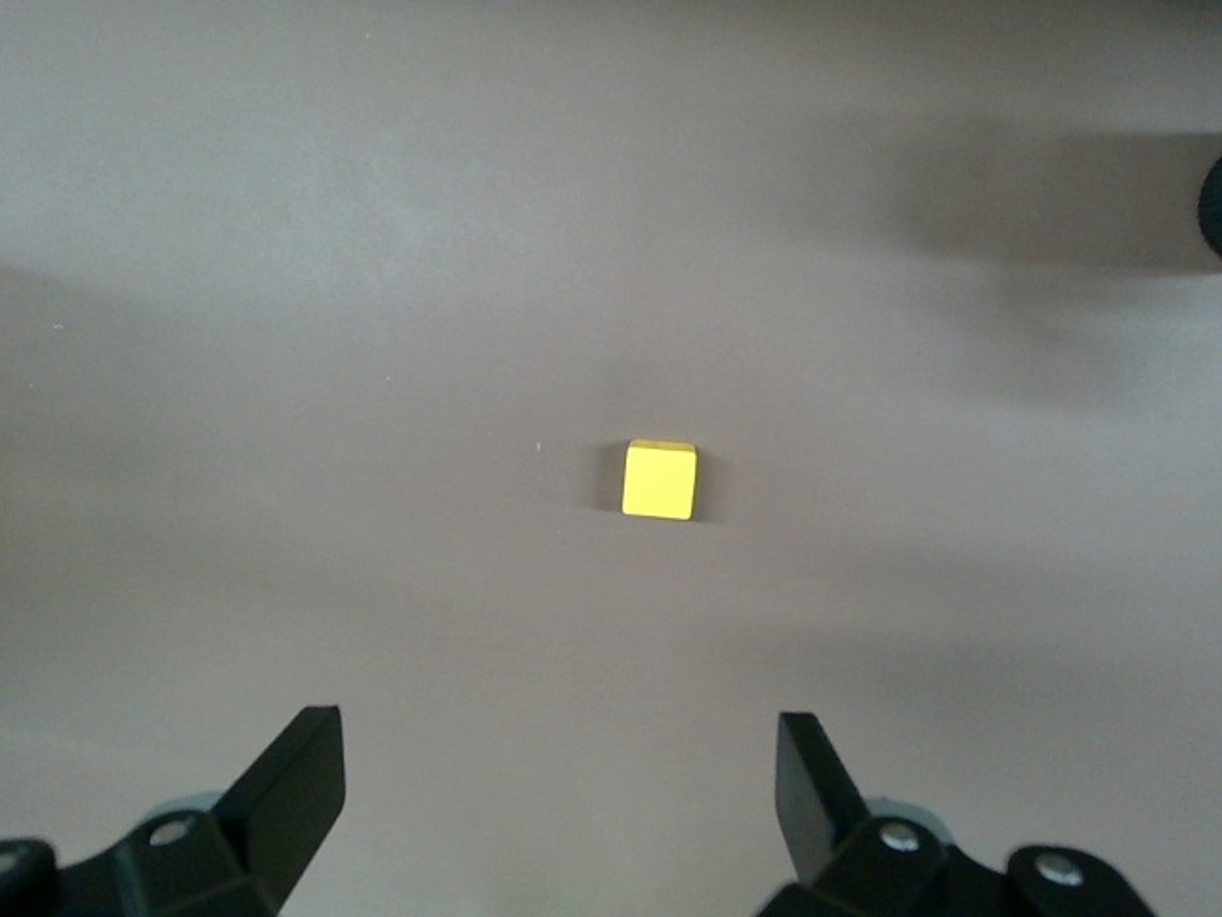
camera-to-yellow block distance: 53 centimeters
the yellow block measured width: 5 centimeters
